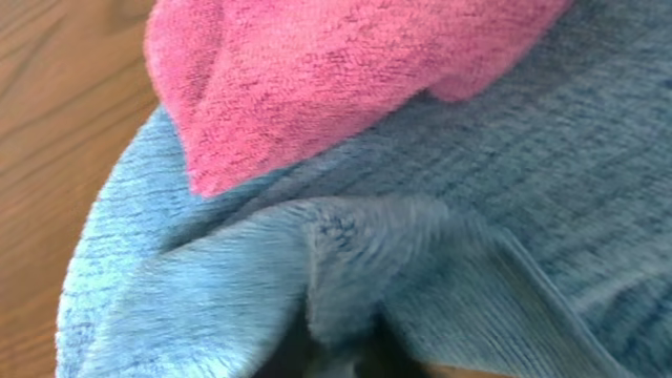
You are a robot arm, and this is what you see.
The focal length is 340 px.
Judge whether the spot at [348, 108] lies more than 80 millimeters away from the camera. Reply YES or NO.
YES
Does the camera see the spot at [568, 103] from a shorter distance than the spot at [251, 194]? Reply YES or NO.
YES
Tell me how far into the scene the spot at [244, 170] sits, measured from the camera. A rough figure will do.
122 millimeters
